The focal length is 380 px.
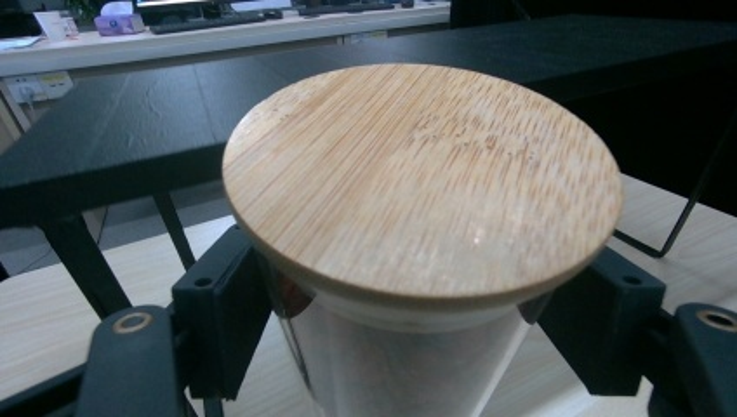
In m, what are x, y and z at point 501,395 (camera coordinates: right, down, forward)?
(0.088, 0.124, 0.249)

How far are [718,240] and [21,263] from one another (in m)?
1.985

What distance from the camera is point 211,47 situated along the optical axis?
140.1 cm

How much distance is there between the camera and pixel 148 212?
1.769 m

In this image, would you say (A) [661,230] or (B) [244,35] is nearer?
(A) [661,230]

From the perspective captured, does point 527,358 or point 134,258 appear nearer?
point 527,358

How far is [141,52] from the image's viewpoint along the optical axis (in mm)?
1322

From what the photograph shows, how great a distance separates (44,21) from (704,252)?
1.979 metres

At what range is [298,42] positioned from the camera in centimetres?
150.4

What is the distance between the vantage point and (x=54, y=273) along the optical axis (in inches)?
14.97

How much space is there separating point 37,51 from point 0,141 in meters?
0.340

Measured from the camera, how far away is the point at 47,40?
143.0cm

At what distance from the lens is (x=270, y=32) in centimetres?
144.2

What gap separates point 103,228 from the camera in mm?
1665

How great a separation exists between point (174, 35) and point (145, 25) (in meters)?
0.449

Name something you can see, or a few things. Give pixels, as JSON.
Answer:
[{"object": "round bamboo lid", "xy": [423, 178]}]

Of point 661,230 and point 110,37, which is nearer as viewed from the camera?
point 661,230

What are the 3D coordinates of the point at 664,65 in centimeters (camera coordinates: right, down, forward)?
(18.1, -8.8, 22.9)
